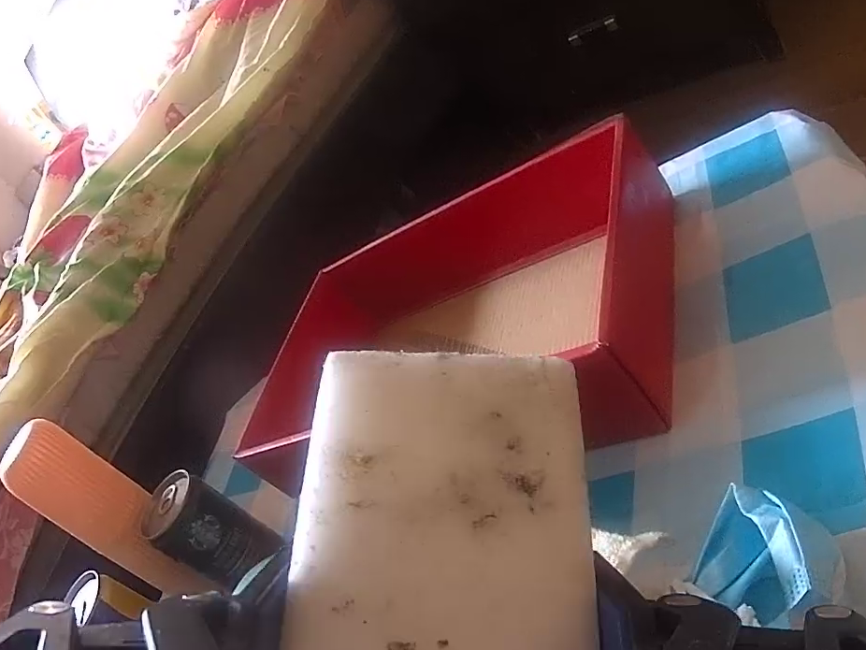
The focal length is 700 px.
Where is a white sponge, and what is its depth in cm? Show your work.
Pixel: (442, 529)
Opposite edges: (289, 564), (592, 561)
Size in pixels = sqrt((592 - 289)^2 + (564 - 561)^2) = 303 px
Real size ≈ 5.0 cm
Depth = focal length * real size / size in pixels = 700 * 5.0 / 303 = 11.6 cm
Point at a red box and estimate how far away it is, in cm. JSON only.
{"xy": [634, 277], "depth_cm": 33.2}
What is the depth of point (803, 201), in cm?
34.0
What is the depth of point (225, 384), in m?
0.805
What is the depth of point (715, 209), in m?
0.387
